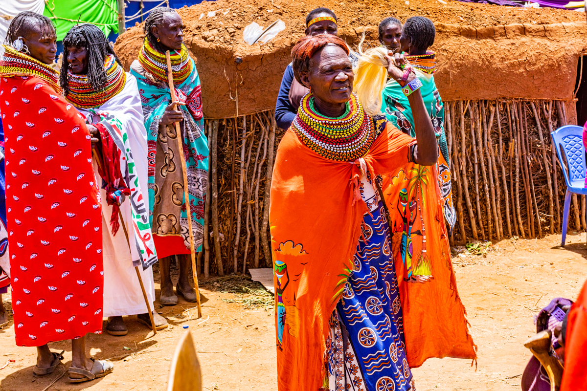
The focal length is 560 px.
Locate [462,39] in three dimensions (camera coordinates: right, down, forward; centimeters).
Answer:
(191, -176, 634)

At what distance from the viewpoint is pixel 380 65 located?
2.67 meters

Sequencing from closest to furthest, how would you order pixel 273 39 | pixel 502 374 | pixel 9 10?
pixel 502 374, pixel 273 39, pixel 9 10

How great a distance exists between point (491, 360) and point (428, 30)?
2.59m

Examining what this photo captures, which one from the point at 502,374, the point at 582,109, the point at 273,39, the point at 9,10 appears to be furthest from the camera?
the point at 9,10

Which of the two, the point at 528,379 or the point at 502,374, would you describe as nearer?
the point at 528,379

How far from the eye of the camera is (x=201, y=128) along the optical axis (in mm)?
5406

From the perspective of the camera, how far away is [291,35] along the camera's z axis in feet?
19.2

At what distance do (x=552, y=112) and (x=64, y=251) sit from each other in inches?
231

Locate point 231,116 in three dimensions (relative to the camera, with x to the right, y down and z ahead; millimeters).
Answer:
(-650, -829, 5879)

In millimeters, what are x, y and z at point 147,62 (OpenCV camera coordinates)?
(-1318, -1203, 5074)

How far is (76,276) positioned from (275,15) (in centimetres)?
365

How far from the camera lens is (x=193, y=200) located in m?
5.44

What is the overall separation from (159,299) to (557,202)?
4934 millimetres

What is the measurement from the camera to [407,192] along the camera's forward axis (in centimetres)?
283

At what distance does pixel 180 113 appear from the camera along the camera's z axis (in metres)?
5.02

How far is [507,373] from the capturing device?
3816mm

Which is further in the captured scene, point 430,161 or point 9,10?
point 9,10

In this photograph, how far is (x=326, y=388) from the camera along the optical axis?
266cm

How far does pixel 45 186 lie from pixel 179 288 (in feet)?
7.18

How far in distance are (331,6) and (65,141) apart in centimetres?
382

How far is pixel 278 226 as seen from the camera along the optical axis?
267 centimetres
